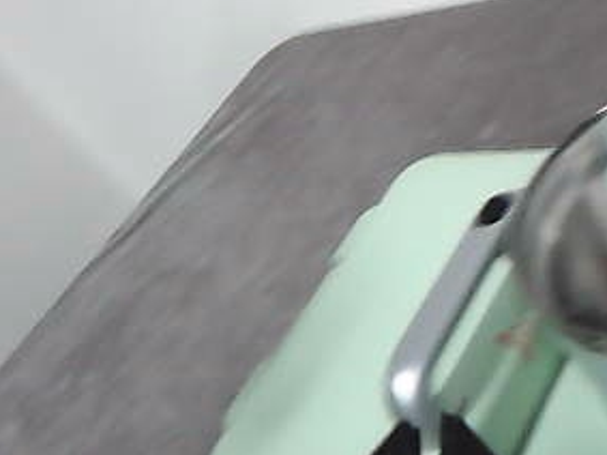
Relative to the camera, the surface at <243, 1> sits at a depth of 116.5 centimetres.
Relative to the camera, the surface at <337, 423> sits at a depth of 49.1 centimetres.
Relative to the camera, the surface at <498, 316> sits at a depth of 46.0 centimetres.
Relative to the camera, the surface at <387, 54> sits at a depth of 97.7 centimetres.
Relative to the camera, the surface at <172, 97> sits at a depth of 144.8 centimetres.
